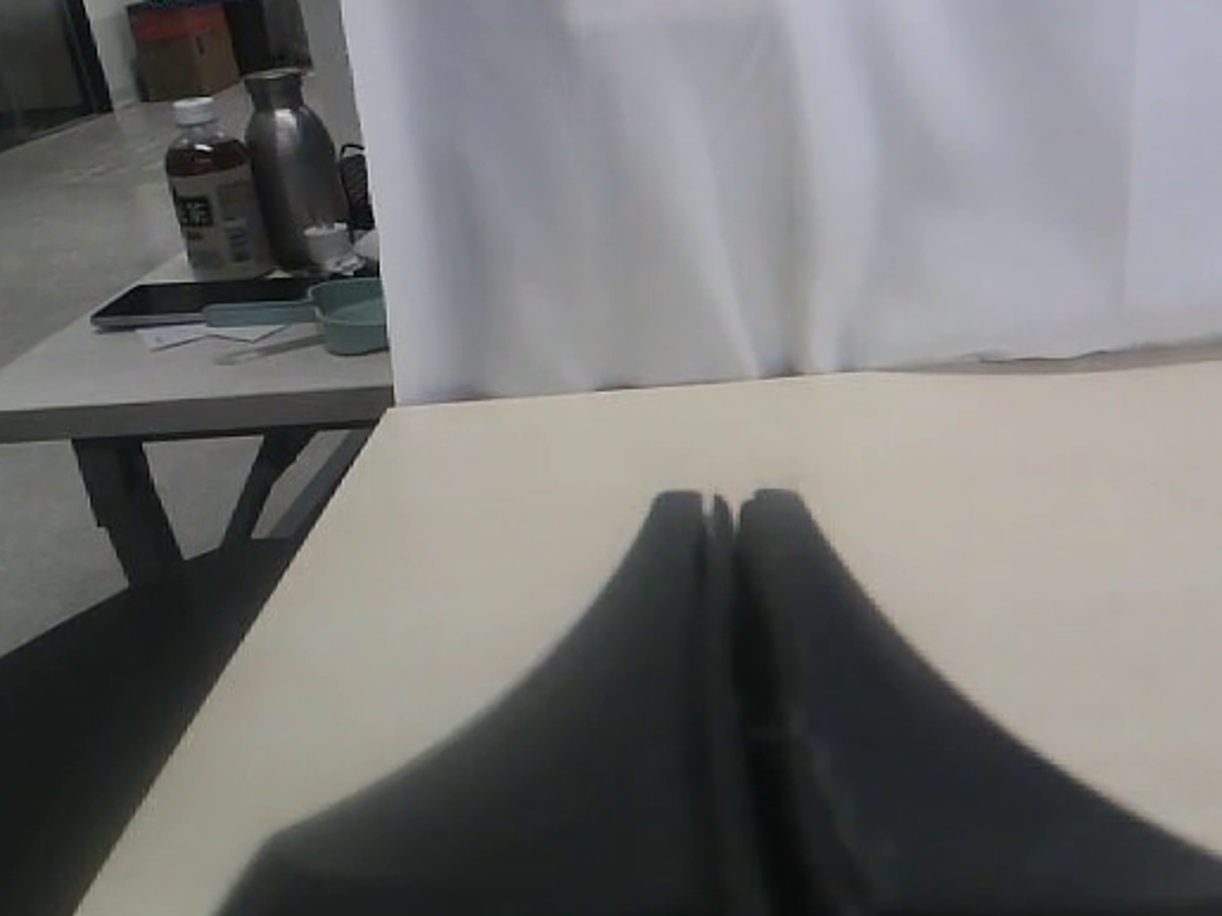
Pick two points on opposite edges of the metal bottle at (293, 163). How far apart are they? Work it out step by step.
True size ≈ 15.2 cm
Edge pixels: (271, 70), (309, 226)
Apparent size = √((309 − 271)² + (226 − 70)²) = 161 px
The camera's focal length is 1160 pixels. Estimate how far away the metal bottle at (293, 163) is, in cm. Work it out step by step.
Depth = focal length × true size ÷ apparent size = 1160 × 15.2 ÷ 161 = 109.5 cm
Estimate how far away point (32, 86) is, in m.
4.625
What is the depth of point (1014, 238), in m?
0.678
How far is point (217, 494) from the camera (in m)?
1.931
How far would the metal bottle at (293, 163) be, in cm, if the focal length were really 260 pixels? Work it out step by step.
Depth = focal length × true size ÷ apparent size = 260 × 15.2 ÷ 161 = 24.5 cm
